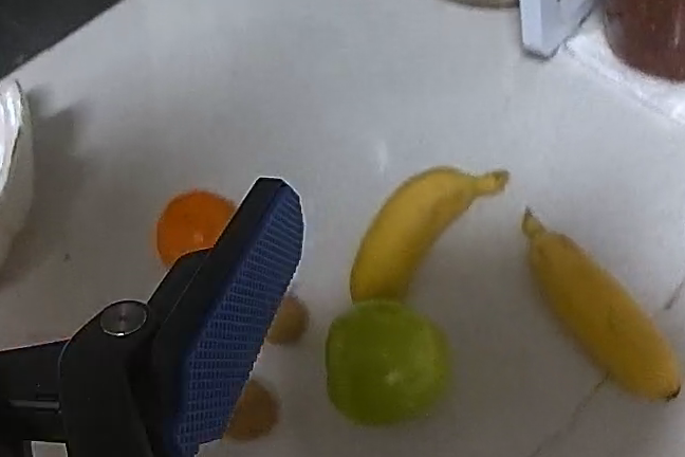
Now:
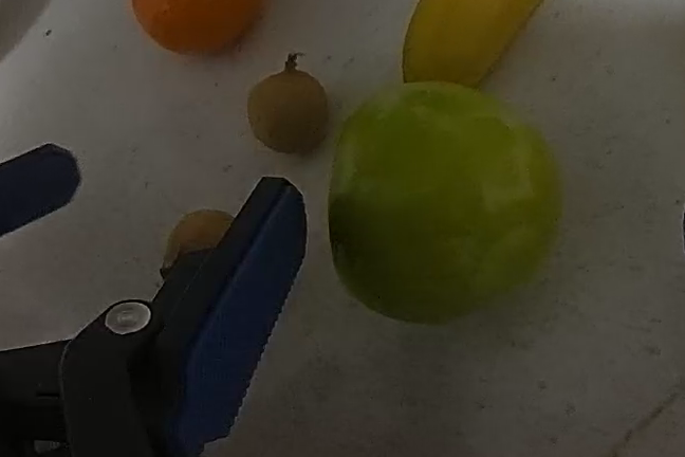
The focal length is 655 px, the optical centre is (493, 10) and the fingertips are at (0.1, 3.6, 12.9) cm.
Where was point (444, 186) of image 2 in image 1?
[386, 346]
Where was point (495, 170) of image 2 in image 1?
[415, 340]
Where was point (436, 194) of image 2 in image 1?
[387, 355]
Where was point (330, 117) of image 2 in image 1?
[308, 322]
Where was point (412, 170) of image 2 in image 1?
[368, 339]
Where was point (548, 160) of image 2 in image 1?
[442, 338]
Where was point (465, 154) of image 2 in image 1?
[397, 331]
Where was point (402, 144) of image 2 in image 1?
[360, 326]
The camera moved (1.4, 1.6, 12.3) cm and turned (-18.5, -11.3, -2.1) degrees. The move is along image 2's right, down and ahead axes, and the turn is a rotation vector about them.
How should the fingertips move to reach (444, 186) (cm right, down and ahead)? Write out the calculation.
Same point in image 1: (386, 346)
Lens distortion: too large to triangulate
Depth by eye: about 11.5 cm
Right of the camera = (x - centre x) * depth / focal length = (444 - 493) * 11.5 / 655 = -0.9 cm
Down from the camera = (y - centre y) * depth / focal length = (186 - 10) * 11.5 / 655 = 3.1 cm
Offset = (right, down, depth) - fingertips = (-0.9, 3.1, 11.5) - (0.1, 3.6, 12.9) = (-1.0, -0.5, -1.4) cm
Would closing now pinch that exact spot? yes
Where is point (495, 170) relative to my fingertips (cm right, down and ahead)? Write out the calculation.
Same point in image 1: (415, 340)
Lens distortion: too large to triangulate
Depth by eye: about 11.8 cm
Right of the camera = (x - centre x) * depth / focal length = (495 - 493) * 11.8 / 655 = 0.0 cm
Down from the camera = (y - centre y) * depth / focal length = (170 - 10) * 11.8 / 655 = 2.9 cm
Offset = (right, down, depth) - fingertips = (0.0, 2.9, 11.8) - (0.1, 3.6, 12.9) = (-0.1, -0.7, -1.1) cm
Would closing now pinch that exact spot? yes
